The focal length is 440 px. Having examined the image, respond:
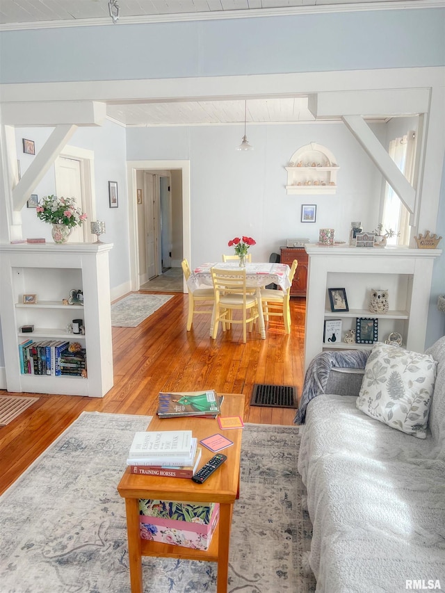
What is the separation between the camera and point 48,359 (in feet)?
11.8

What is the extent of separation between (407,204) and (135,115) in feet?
15.4

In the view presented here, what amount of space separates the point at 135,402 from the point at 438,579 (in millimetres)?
2517

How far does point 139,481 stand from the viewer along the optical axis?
1626 millimetres

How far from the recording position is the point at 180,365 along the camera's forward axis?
420cm

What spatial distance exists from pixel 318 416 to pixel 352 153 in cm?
555

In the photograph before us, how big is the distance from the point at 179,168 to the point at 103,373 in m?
4.54

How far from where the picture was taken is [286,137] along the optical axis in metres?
6.91

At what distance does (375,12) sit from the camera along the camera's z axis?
2836mm

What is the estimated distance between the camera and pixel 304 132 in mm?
6883

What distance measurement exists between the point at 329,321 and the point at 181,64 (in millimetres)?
2122

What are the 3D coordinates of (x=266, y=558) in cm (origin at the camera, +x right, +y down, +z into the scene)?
(19, 115, 192)

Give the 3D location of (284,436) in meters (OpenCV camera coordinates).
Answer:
(0.41, 0.93, 2.92)

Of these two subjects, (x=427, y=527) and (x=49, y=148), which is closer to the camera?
(x=427, y=527)

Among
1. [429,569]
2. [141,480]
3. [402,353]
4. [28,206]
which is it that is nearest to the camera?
[429,569]

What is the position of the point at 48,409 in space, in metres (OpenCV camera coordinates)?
(-1.32, 0.86, 3.33)

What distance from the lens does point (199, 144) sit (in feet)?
23.2

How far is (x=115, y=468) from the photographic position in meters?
2.57

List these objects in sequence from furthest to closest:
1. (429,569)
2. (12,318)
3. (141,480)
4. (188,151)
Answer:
(188,151), (12,318), (141,480), (429,569)

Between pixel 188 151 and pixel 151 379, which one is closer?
pixel 151 379

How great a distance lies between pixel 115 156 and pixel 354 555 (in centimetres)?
655

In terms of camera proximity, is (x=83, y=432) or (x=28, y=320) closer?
(x=83, y=432)

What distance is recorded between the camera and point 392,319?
10.8ft
